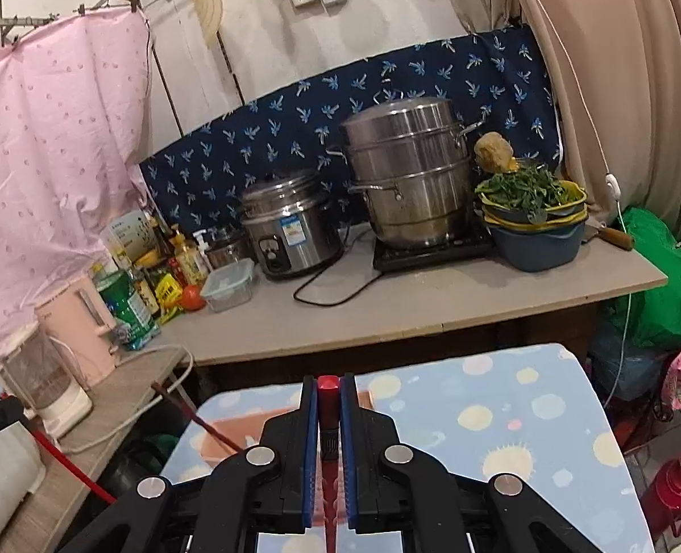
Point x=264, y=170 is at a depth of 1128 millimetres.
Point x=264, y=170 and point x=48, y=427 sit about 989 millimetres from each other.
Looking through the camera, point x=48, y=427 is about 508 millimetres away.
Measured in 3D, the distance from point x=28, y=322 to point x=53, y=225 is 306 millimetres.
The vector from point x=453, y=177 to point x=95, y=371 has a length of 948 millimetres.
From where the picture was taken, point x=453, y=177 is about 713 millimetres away.
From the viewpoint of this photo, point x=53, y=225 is 779 millimetres away.
